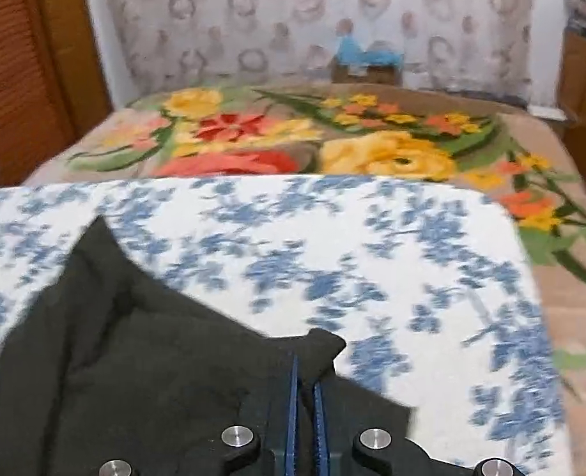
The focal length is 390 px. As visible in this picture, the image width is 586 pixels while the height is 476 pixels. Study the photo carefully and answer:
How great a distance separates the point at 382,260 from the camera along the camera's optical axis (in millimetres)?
232

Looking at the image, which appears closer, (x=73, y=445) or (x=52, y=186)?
(x=73, y=445)

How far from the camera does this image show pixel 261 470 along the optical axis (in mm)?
68

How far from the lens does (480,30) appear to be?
4.911ft

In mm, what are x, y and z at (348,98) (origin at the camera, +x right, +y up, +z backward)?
(171, 436, -1170)

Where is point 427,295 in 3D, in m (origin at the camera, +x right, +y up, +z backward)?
(0.074, -0.031, -0.207)

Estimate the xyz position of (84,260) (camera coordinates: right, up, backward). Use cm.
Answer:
(-11.7, -1.1, -19.8)

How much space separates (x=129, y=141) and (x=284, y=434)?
3.681 feet

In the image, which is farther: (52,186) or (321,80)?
(321,80)

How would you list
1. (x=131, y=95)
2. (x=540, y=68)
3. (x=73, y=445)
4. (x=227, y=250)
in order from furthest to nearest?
(x=131, y=95)
(x=540, y=68)
(x=227, y=250)
(x=73, y=445)

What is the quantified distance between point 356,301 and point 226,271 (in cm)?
8.1

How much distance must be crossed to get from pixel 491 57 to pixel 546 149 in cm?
95.4

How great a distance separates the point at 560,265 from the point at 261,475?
0.663 metres

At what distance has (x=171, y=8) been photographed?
173.3 cm

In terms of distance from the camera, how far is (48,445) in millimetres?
133

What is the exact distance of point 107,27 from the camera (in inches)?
71.52

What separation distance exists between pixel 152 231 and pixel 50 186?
17.9cm

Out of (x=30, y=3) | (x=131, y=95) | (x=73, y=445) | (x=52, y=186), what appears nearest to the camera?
(x=73, y=445)

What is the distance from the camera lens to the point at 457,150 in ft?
2.883

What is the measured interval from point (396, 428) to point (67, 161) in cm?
108.8

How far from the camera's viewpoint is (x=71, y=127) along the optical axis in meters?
1.205

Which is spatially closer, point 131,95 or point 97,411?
point 97,411

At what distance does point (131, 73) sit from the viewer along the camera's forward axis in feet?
6.580
